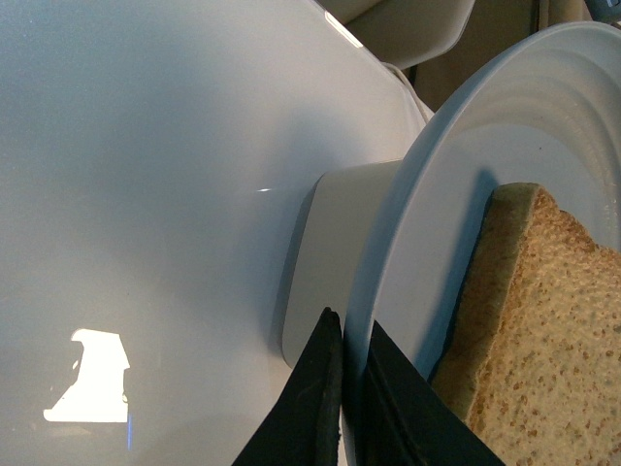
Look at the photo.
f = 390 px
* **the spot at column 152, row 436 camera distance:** 34.1 cm
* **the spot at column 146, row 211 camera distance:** 34.8 cm
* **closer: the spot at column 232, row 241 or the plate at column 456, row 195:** The plate at column 456, row 195
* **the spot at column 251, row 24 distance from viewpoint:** 43.3 cm
